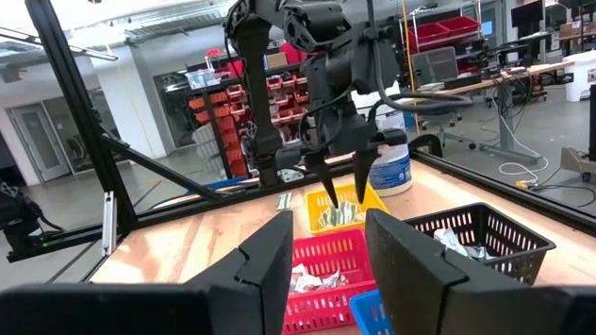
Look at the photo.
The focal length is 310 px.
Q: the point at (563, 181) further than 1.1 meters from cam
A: yes
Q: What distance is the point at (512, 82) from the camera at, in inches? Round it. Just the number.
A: 93
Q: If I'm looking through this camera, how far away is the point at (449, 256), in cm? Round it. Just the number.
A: 7
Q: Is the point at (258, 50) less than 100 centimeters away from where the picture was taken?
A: yes
